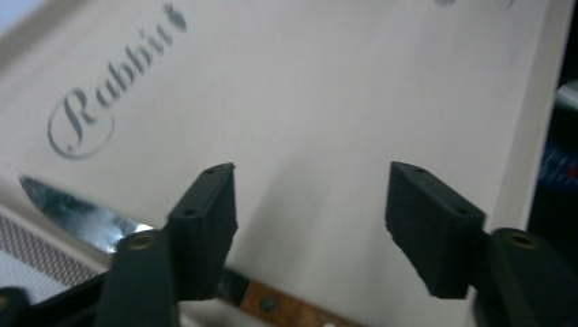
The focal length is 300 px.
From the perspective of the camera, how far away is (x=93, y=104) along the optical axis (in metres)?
0.147

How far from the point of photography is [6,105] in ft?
0.460

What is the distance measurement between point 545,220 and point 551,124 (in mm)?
62

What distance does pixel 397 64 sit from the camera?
0.186 meters

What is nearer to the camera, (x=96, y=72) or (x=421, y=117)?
(x=96, y=72)

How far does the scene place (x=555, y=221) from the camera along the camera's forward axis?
16.7cm

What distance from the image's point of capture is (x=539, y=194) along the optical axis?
17.0cm

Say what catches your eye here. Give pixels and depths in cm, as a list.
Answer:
- knife (87, 220): 13.0 cm

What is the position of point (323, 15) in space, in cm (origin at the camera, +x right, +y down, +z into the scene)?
(2.2, -9.6, 19.1)

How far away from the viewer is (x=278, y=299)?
0.133 m

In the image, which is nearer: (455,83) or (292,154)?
(292,154)

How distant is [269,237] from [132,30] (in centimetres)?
13.7

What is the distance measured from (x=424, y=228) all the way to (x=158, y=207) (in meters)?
0.112

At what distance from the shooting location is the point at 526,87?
0.194 meters

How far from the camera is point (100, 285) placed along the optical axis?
6.3 centimetres

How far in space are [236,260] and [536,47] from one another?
0.248m

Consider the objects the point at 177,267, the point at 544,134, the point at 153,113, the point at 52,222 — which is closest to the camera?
the point at 177,267

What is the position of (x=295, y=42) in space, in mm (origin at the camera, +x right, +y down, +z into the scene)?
(4, -74, 180)
